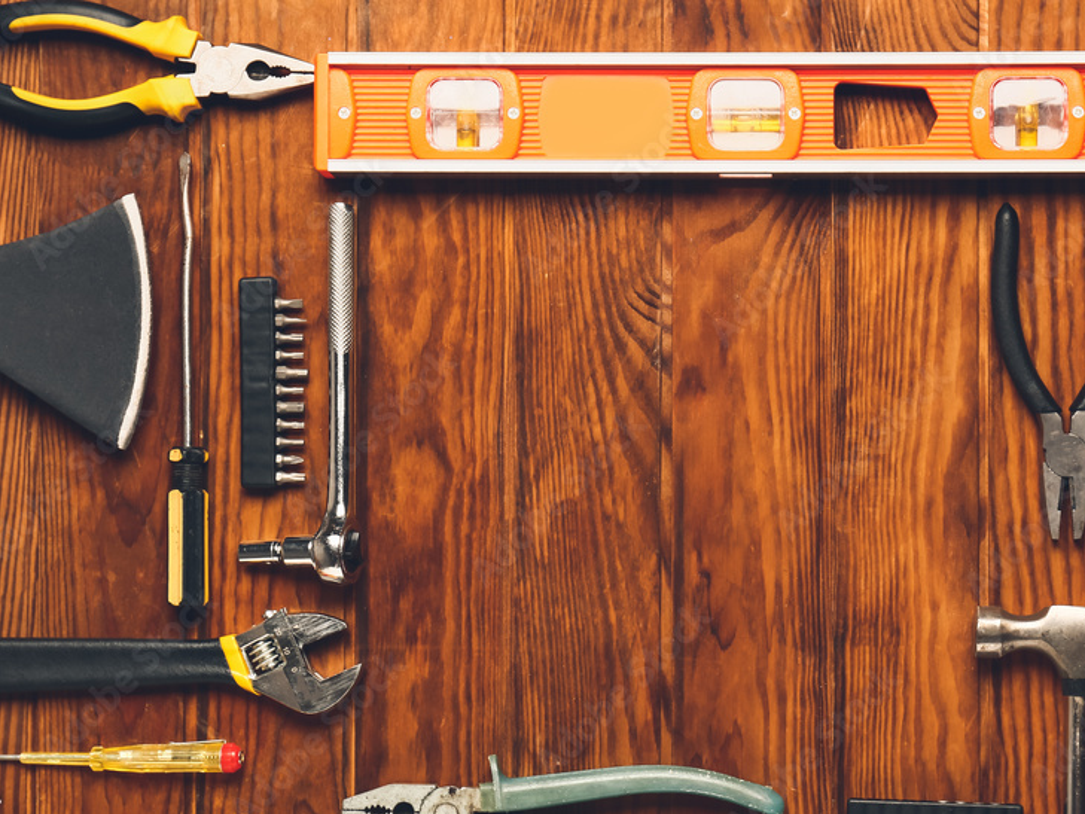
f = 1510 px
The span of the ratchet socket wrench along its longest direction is 17.3cm.
